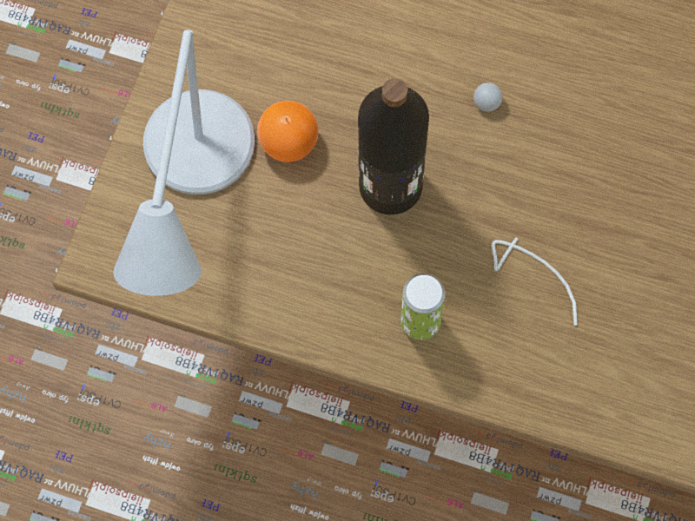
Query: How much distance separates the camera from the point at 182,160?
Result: 2.1m or so.
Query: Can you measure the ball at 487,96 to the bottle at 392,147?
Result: They're about 0.3m apart.
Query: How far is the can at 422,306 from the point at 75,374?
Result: Roughly 1.0m in a straight line.
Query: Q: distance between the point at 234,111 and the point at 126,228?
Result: Somewhere around 0.2m.
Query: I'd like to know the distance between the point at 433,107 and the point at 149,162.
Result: About 0.4m.
